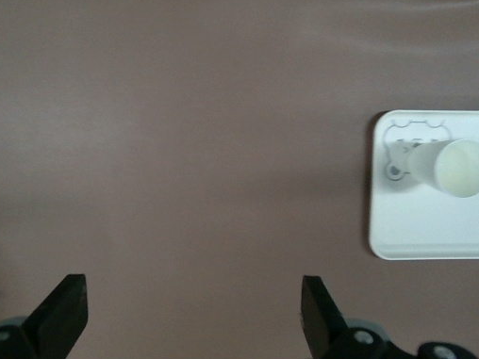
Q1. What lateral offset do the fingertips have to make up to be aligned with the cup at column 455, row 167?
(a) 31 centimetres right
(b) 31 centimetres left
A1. (a)

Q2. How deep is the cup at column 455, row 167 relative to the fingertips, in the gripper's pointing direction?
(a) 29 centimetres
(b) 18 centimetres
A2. (a)

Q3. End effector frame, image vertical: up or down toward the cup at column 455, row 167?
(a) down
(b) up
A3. (b)

